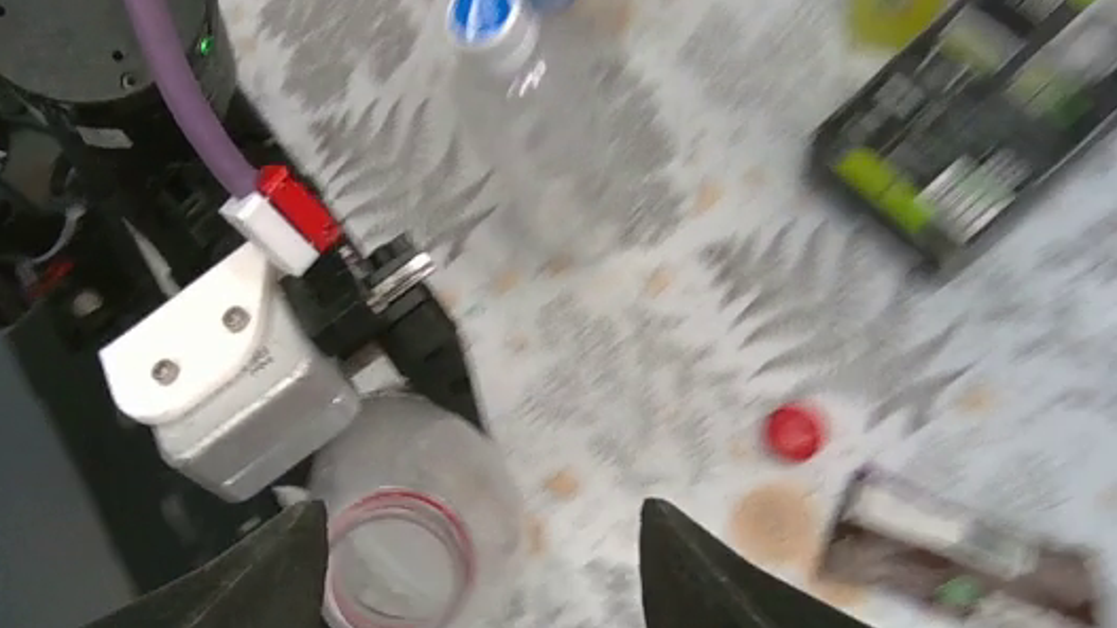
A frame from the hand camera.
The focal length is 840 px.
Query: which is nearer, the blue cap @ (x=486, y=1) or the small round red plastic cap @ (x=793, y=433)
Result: the blue cap
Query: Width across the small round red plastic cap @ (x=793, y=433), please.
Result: approx. 2.9 centimeters
